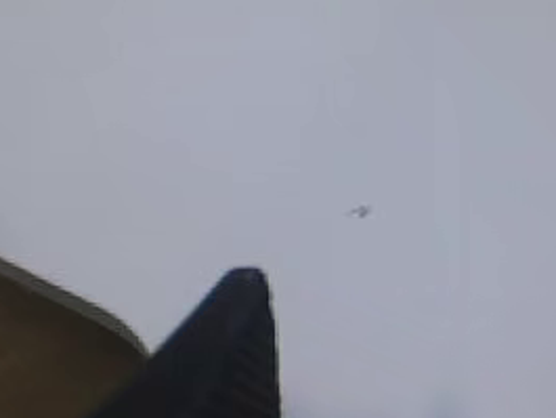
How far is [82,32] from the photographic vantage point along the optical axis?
1.419ft

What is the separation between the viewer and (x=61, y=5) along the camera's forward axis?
17.39 inches

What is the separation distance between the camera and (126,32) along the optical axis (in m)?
0.431

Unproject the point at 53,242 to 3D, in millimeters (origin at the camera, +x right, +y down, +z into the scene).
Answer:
(-77, 11, 382)

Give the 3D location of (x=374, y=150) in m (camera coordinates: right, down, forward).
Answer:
(0.036, -0.022, 0.391)

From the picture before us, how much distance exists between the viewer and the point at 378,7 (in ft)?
1.408

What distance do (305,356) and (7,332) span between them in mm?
898

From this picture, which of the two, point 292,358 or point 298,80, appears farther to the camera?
point 298,80

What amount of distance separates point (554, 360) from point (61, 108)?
0.208m

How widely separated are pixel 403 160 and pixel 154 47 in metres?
0.115

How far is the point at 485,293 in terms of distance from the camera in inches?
14.05

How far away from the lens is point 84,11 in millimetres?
439

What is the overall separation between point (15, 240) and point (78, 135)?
1.83 inches

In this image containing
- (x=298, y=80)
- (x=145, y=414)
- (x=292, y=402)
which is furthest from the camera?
(x=298, y=80)

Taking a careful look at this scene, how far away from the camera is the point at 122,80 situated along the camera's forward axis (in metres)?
0.418

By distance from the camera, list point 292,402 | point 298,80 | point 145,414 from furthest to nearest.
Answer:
point 298,80 → point 292,402 → point 145,414

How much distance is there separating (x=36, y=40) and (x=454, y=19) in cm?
17.0

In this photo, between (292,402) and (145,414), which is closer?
(145,414)

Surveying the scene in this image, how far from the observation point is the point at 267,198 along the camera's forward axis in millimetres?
385

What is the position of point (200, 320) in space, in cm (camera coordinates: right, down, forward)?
(-0.7, 1.1, 10.7)

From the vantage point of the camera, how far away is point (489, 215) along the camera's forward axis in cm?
37.3

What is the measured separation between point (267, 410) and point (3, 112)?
0.322 meters
